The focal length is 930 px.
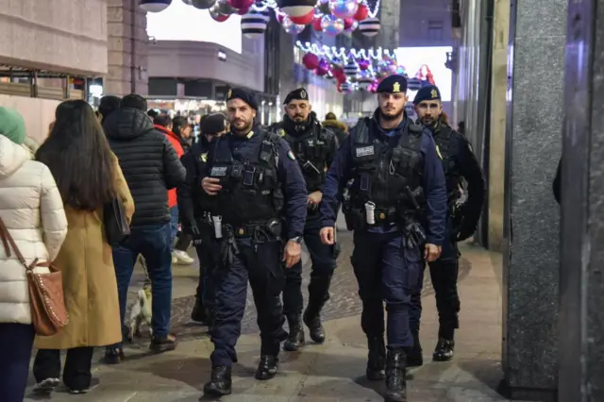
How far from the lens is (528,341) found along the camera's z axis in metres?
5.53

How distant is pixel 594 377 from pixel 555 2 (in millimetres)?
3483

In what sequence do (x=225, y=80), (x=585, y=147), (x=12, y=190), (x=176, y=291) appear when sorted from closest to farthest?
(x=585, y=147)
(x=12, y=190)
(x=176, y=291)
(x=225, y=80)

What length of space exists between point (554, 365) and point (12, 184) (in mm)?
3250

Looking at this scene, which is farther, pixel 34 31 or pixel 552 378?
pixel 34 31

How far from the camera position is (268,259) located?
600cm

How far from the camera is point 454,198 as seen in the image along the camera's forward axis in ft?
22.0

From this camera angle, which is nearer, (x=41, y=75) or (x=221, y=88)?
(x=41, y=75)

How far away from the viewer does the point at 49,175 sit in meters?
4.66

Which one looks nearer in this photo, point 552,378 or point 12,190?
point 12,190

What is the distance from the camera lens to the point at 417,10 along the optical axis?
65.2m

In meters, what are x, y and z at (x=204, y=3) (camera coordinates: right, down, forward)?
(-1.61, -3.26, 15.25)

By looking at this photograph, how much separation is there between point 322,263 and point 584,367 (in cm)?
492

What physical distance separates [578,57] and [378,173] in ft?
11.1

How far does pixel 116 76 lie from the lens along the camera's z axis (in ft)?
60.0

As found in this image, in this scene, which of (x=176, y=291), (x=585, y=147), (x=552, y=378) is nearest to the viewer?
(x=585, y=147)

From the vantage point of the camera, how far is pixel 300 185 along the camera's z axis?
611cm

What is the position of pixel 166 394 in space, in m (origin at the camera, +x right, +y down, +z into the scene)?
(-0.86, 1.23, 5.87)

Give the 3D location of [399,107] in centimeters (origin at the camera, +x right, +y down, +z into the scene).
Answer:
(62, -59, 584)

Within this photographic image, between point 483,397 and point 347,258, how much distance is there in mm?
7016

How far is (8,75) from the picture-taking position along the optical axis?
41.9 feet

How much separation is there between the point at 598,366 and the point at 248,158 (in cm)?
389

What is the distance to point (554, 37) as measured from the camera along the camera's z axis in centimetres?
535
